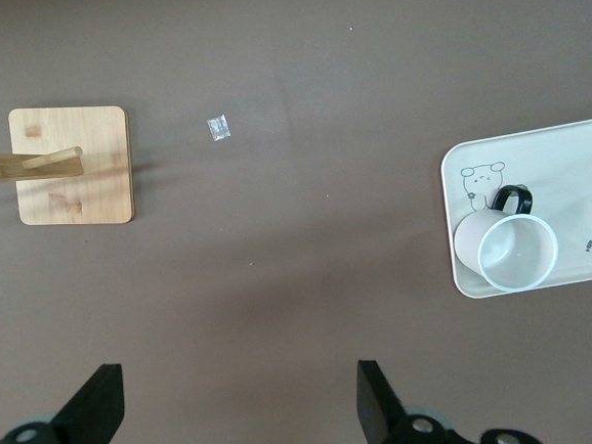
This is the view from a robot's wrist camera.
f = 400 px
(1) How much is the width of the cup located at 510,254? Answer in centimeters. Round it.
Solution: 9 centimeters.
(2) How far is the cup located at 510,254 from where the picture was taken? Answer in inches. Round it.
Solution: 22 inches.
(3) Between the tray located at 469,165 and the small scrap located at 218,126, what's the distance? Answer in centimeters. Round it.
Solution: 34 centimeters.
